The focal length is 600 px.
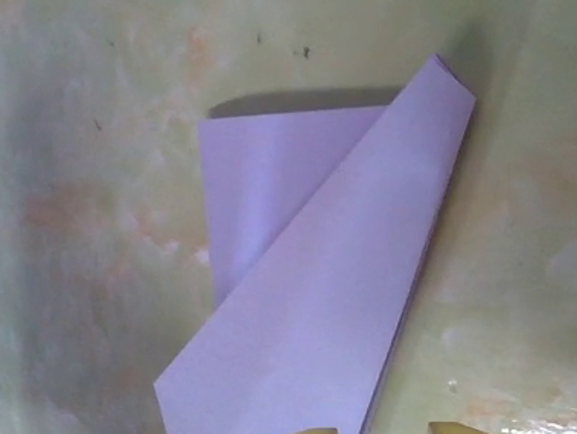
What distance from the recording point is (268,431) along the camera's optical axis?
171 mm

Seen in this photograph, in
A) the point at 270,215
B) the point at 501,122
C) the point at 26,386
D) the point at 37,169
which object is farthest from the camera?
the point at 26,386

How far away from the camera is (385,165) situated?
0.392 feet

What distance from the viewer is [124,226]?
214mm

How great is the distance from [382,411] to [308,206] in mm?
51

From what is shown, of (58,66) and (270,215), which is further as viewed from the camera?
(58,66)

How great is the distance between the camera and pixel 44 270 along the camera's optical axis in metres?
0.278

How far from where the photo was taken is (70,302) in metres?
0.261

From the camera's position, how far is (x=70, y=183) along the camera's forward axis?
0.242m

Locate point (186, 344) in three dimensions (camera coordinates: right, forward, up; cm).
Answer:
(-3.2, 19.6, -4.1)

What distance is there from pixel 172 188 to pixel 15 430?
23.8cm

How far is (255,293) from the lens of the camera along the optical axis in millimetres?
164

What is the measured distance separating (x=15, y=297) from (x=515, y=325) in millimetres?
273

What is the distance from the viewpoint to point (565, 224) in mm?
95

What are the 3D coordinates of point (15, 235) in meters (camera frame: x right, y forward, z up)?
(-0.126, 0.297, -0.009)

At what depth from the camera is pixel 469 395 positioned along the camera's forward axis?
11.6 centimetres

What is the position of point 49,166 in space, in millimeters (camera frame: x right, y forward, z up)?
(-95, 254, 20)

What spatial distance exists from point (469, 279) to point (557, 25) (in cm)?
4.9

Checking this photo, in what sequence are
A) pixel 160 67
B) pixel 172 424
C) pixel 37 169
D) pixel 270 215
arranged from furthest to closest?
1. pixel 37 169
2. pixel 172 424
3. pixel 160 67
4. pixel 270 215

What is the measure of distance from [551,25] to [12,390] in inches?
13.37

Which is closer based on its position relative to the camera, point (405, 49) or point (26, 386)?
point (405, 49)

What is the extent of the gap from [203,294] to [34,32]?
5.28 inches
